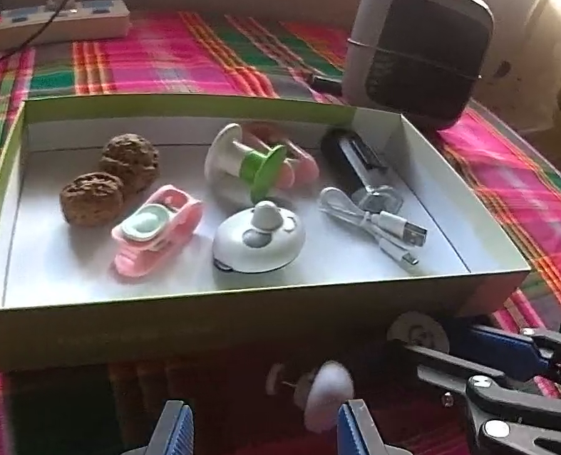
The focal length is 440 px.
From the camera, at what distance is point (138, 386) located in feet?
0.461

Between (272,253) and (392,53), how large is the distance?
0.227 m

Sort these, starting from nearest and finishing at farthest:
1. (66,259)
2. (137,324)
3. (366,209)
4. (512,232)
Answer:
(137,324)
(66,259)
(366,209)
(512,232)

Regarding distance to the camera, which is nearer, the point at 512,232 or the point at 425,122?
the point at 512,232

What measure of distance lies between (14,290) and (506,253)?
233 mm

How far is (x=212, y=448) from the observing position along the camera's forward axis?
0.131m

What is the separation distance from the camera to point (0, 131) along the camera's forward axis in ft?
0.762

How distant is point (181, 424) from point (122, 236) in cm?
8.4

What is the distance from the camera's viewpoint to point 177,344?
0.475 ft

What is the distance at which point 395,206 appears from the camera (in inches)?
9.51

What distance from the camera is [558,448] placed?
0.280 ft

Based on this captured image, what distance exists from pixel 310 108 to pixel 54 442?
0.228 m

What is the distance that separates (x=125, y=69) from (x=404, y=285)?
0.941 ft

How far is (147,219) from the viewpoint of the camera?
0.169 meters

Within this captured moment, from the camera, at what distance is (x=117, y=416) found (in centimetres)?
13.0

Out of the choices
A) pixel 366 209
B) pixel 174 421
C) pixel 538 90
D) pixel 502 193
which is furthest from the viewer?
pixel 538 90

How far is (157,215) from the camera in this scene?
17.2 cm

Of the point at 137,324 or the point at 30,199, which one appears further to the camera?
the point at 30,199

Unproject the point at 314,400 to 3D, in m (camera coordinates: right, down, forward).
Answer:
(0.011, 0.055, 0.132)

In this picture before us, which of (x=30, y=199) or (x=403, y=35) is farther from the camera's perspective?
(x=403, y=35)

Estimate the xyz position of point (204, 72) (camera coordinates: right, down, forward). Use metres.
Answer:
(-0.063, -0.135, 0.356)

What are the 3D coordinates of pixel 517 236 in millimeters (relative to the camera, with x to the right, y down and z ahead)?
(175, 0, 291)

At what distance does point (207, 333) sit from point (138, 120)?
14.1 centimetres
